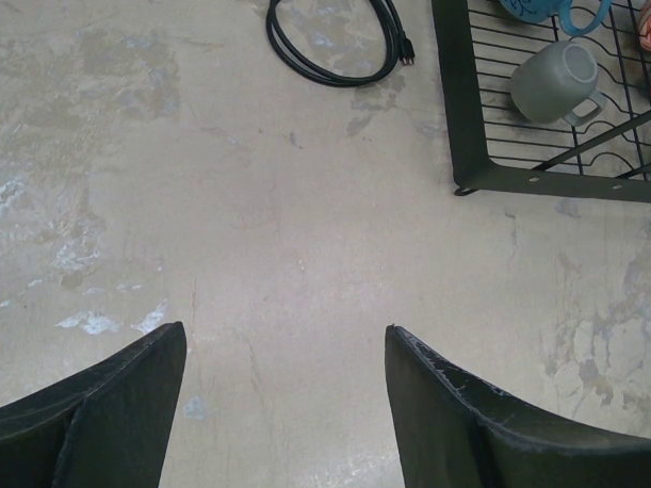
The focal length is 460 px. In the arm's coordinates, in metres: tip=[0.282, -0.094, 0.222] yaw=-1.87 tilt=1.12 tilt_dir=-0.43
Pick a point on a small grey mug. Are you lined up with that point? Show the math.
Small grey mug: at (555, 79)
Spot straight below the gripper: (216, 360)
Error right in the picture ≈ 0.285 m
Error up in the picture ≈ 0.254 m
Picture right, in the arm's axes = (cos(yaw), sin(yaw)) = (cos(-1.87), sin(-1.87)) = (-0.295, -0.956)
Picture up, in the arm's axes = (-sin(yaw), cos(yaw)) = (0.956, -0.295)
Move = error right × picture right + error up × picture up = 0.285 × (-0.295, -0.956) + 0.254 × (0.956, -0.295) = (0.159, -0.347) m
Goal = tip + move = (0.282, -0.094) + (0.159, -0.347) = (0.441, -0.441) m
Length of the move = √(0.159² + (-0.347)²) = 0.382 m
Lined up (within 0.02 m)? 0.382 ≥ 0.02, so no
